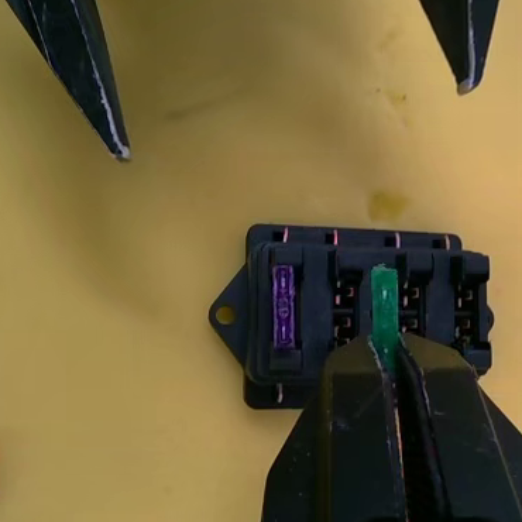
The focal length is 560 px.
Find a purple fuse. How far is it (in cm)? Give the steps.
Location: (282, 306)
Opposite edges: (284, 264), (284, 349)
Span in pixels = 349 - 264 = 85 px
Real span: about 2.1 cm
Distance from the camera = focal length * real span / span in pixels = 560 * 2.1 / 85 = 13.8 cm
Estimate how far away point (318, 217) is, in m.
0.160
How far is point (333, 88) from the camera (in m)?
0.165
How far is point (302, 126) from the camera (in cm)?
16.1
